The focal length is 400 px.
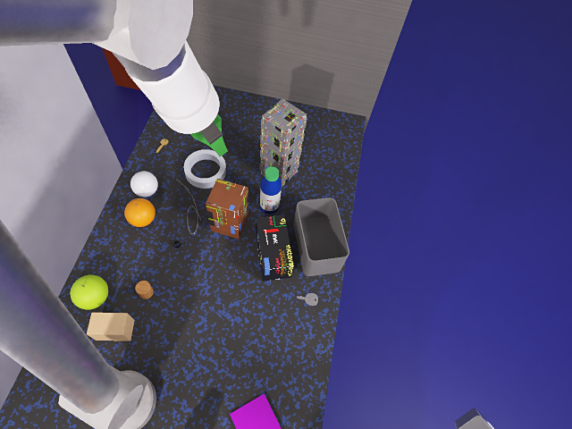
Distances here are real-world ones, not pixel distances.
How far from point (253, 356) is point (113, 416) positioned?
0.961 ft

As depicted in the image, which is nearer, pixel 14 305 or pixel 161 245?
pixel 14 305

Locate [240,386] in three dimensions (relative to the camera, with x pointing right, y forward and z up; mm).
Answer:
(-87, 778, -333)

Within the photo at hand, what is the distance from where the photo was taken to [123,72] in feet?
7.416

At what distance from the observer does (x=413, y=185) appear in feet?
7.104

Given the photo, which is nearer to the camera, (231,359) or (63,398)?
(63,398)

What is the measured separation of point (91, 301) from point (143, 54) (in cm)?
62.2

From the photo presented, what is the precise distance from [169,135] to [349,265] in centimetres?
113.4

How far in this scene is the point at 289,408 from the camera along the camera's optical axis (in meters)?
0.765

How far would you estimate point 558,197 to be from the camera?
2.196 metres

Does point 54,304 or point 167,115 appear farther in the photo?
point 167,115

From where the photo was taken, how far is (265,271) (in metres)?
0.835

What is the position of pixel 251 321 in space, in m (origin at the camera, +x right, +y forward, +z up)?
(-0.072, 0.841, -0.224)

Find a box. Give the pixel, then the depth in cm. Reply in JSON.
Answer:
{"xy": [111, 326], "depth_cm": 76.2}

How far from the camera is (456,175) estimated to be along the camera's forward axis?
2.220 meters

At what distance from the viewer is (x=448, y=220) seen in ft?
6.800

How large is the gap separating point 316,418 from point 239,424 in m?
0.145

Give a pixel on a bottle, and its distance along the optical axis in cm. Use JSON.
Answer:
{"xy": [270, 191], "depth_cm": 88.5}

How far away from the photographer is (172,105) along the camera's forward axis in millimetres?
423

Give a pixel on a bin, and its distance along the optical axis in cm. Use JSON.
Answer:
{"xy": [320, 237], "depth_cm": 94.7}
